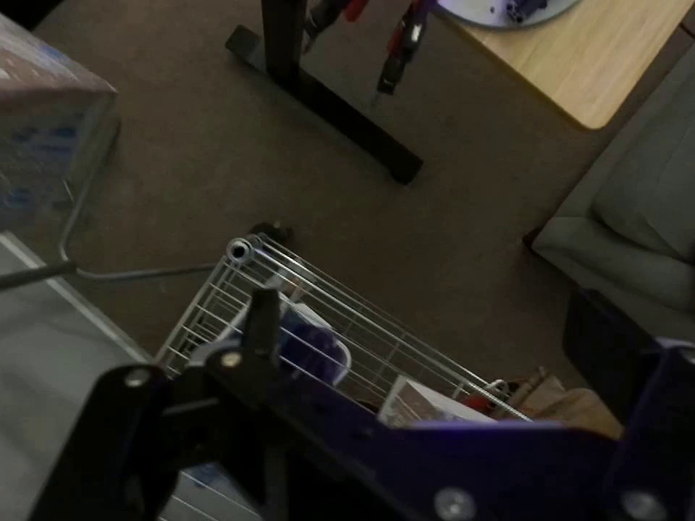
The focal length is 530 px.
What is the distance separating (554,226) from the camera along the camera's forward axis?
1.584 metres

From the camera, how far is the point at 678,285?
126.7cm

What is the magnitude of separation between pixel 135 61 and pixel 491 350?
1.430 m

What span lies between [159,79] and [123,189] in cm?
34.5

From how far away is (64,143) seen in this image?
1.649ft

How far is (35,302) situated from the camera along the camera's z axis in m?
1.326

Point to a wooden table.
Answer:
(585, 65)

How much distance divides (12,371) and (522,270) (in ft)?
4.734

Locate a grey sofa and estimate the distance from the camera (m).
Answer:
[628, 252], 1.384 m

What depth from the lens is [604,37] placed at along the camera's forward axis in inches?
23.82

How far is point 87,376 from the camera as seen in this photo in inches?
48.10

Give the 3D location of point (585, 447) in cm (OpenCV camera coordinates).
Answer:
(4.1, 3.2, 9.3)

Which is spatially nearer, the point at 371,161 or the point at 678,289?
the point at 678,289

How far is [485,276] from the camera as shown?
5.713 feet

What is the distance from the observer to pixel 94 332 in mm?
1461

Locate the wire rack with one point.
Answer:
[397,346]

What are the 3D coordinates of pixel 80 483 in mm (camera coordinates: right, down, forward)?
(-41, 34, 80)

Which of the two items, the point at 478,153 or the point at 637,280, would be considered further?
the point at 478,153

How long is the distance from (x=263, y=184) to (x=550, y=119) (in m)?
0.928

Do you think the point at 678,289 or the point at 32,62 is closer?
the point at 32,62
